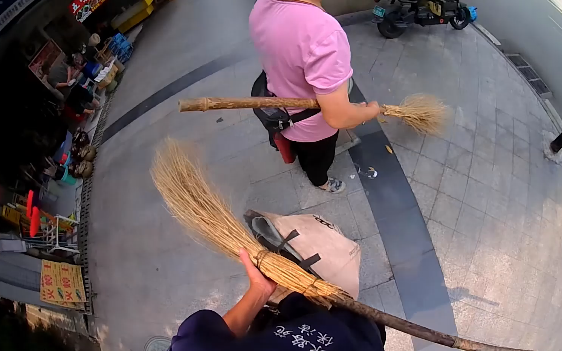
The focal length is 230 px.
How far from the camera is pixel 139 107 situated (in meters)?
2.649

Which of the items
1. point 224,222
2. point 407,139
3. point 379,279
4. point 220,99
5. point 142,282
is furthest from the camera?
point 142,282

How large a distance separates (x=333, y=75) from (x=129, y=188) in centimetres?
221.3

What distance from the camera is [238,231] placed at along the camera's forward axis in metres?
0.590

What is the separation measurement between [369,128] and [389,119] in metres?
0.178

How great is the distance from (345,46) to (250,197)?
4.344 ft

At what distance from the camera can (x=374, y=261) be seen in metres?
1.242

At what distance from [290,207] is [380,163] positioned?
66.6 centimetres

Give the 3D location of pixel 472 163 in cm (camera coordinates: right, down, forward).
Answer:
(138.6, -9.6, 125.6)

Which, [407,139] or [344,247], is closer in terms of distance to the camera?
[344,247]

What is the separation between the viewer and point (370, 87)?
5.816 ft

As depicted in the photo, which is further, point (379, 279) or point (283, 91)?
point (379, 279)

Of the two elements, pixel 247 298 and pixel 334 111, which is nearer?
pixel 247 298

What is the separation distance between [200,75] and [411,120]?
2335 millimetres

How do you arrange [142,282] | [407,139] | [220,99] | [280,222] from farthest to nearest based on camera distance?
[142,282] > [407,139] > [280,222] > [220,99]

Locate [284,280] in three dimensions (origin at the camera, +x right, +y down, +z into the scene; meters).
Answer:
(0.005, 0.243, 0.497)

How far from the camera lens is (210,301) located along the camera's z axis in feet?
4.528

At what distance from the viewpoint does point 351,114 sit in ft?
1.949

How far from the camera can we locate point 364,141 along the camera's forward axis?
151.9 cm

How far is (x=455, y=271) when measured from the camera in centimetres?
103.4

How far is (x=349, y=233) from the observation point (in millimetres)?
1339

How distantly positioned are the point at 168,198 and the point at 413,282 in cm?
133.4

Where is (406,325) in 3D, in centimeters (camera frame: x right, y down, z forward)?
(25.6, 31.6, 35.6)
